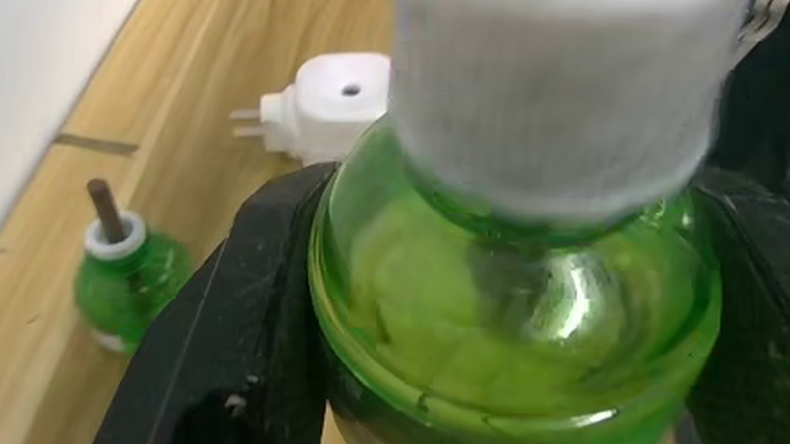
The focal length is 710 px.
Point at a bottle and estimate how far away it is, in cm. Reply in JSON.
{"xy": [515, 360], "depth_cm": 6.3}
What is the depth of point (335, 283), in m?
0.07
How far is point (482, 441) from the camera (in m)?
0.06
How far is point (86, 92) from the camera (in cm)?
40.2
